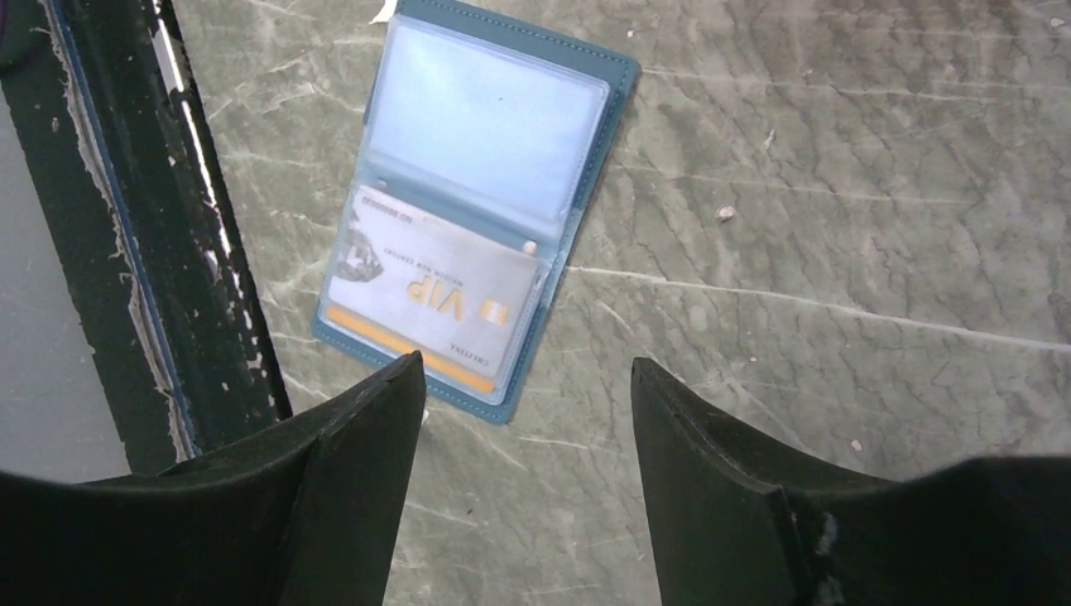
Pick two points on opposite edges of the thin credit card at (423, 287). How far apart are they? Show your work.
Actual span ≈ 8.6 cm
Edges: (338, 251), (515, 327)
Span in the image = √((515 − 338)² + (327 − 251)²) = 193 px
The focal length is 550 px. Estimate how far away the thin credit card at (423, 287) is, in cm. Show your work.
Depth = focal length × actual span / span in the image = 550 × 8.6 / 193 = 24.5 cm
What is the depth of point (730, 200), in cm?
20.1
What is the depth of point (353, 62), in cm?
23.7
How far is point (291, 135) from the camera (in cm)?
25.2
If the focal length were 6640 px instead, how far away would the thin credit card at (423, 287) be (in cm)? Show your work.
Depth = focal length × actual span / span in the image = 6640 × 8.6 / 193 = 295.9 cm
